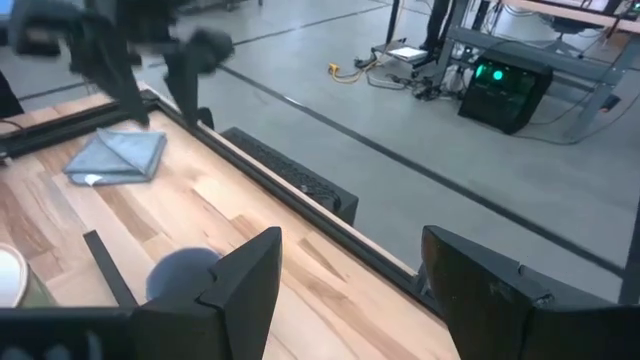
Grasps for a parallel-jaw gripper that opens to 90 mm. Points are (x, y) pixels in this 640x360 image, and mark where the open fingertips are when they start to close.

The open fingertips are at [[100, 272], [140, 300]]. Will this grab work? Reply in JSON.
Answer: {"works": false, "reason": "finger_hits_object"}

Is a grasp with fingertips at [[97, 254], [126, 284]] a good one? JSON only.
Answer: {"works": false, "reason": "finger_hits_object"}

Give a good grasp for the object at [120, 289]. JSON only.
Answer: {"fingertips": [[95, 287], [133, 267]]}

